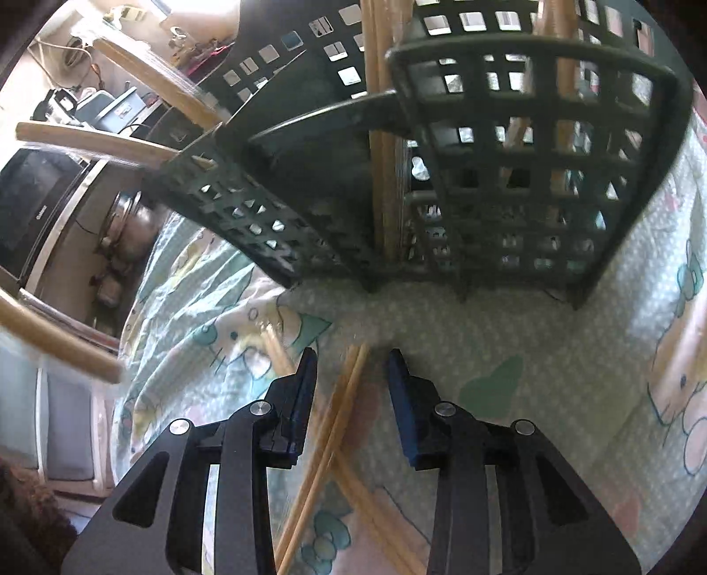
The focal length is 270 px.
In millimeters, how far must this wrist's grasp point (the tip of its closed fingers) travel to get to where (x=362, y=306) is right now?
30

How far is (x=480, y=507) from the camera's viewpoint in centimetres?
4.1

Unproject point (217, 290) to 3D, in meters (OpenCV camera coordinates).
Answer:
(-0.108, 0.000, 0.200)

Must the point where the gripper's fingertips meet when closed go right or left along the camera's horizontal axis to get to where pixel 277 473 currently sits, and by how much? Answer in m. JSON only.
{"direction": "left", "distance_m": 0.041}

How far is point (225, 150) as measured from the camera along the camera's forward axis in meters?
0.06

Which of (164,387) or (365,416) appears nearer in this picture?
(365,416)

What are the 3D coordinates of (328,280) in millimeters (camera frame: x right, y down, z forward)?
(-13, -6, 151)

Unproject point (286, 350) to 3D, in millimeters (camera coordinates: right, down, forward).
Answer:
(-36, 34, 147)

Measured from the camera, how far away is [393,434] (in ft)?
0.35

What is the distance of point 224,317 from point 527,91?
0.20 m

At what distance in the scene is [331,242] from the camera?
107 millimetres

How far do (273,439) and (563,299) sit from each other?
127 mm

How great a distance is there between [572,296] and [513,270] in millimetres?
35

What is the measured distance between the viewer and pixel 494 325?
0.348 ft

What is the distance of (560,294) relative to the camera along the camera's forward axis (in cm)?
9.6

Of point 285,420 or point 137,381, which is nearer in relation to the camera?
point 285,420

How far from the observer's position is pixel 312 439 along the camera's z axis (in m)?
0.12

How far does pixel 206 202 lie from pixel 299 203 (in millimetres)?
47

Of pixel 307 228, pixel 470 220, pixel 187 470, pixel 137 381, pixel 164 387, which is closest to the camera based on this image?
pixel 187 470

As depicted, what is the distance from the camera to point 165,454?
53mm

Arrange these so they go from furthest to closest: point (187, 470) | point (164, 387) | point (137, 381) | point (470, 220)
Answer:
point (137, 381), point (164, 387), point (470, 220), point (187, 470)

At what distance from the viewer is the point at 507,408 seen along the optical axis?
0.09 metres

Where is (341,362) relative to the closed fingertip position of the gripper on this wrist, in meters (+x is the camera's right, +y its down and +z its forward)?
(-0.006, -0.001, 0.001)

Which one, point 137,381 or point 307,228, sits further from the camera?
point 137,381

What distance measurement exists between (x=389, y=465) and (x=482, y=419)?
1.74 inches

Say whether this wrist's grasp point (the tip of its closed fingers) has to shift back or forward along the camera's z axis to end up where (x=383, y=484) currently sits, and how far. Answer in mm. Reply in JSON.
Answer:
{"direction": "back", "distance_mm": 32}

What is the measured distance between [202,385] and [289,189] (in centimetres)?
16.2
